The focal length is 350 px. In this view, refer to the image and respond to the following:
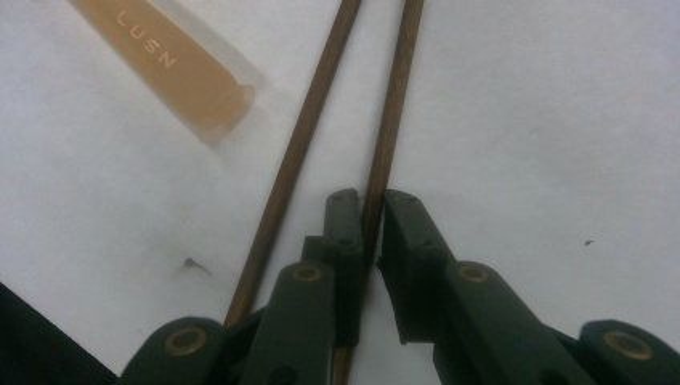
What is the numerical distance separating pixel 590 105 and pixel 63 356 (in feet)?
0.62

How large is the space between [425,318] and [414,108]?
6.4cm

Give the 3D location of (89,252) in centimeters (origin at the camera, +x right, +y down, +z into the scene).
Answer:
(-8.0, 1.9, 11.1)

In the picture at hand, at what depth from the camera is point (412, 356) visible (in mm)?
115

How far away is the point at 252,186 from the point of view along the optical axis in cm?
11.0

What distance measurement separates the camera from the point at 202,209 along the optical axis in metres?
0.11

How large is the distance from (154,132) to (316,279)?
78 millimetres

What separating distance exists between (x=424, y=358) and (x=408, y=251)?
0.06 m

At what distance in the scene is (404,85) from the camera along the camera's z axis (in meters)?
0.11

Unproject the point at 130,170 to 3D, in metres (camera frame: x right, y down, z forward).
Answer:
(-0.066, -0.007, 0.109)

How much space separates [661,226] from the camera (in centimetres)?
11.2

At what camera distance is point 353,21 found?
106 mm

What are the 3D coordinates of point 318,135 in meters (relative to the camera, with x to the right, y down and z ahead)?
(-0.007, -0.018, 0.109)

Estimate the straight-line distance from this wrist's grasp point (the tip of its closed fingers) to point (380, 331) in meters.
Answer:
0.04

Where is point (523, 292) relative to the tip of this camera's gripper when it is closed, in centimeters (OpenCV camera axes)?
(5.1, 2.6, 0.1)

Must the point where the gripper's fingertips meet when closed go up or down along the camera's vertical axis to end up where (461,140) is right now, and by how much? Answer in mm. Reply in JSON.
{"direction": "up", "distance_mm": 23}

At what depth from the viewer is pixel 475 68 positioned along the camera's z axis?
107 millimetres

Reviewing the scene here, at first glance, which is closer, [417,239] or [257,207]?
[417,239]

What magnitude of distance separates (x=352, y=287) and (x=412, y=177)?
0.168 feet

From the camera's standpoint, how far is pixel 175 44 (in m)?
0.09

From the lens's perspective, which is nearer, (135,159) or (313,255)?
(313,255)

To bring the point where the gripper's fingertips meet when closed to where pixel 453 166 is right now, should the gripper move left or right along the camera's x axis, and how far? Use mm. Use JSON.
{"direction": "right", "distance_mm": 27}

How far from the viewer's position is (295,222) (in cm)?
11.1

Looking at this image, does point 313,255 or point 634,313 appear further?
point 634,313

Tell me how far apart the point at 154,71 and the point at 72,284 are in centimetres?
7.5
